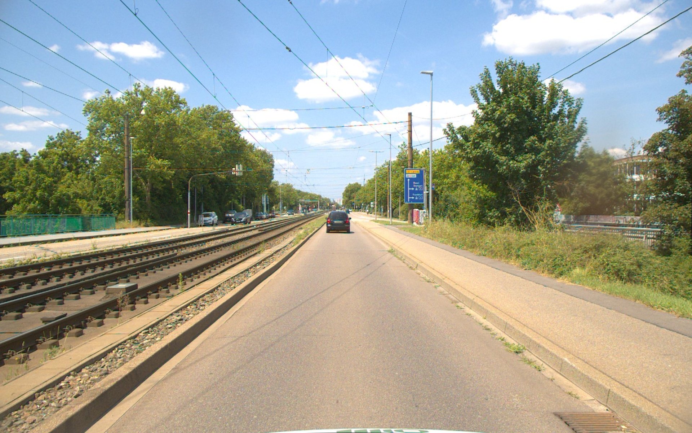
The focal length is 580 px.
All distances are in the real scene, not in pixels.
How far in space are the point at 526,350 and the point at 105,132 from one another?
61.9 meters

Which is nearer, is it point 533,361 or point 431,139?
point 533,361

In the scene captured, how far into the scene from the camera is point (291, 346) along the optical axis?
675cm

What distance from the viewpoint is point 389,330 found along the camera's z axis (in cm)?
780

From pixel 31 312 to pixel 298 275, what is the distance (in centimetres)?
658

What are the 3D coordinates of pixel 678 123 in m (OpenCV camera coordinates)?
(15.62, -4.05, 27.77)

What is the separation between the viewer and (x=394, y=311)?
30.7 feet

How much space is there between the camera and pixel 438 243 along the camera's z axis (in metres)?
24.3

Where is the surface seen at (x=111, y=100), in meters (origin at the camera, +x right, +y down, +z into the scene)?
(-25.34, -11.31, 61.39)

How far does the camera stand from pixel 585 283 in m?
10.8

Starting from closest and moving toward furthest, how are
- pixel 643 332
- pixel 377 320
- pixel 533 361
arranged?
pixel 533 361
pixel 643 332
pixel 377 320

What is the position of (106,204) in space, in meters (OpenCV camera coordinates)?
(-25.17, -0.84, 59.84)

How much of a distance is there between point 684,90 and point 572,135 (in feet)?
40.6

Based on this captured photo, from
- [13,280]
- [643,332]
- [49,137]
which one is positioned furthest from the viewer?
[49,137]

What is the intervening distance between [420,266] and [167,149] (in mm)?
54718

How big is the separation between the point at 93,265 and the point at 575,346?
45.1 ft

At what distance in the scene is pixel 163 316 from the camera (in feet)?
24.8

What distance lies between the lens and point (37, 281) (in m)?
12.9

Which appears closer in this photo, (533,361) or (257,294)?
(533,361)

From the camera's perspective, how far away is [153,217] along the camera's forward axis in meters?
66.9

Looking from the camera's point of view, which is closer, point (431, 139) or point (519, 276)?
point (519, 276)

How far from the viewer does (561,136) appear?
17.8 m

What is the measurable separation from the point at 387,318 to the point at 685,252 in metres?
19.4
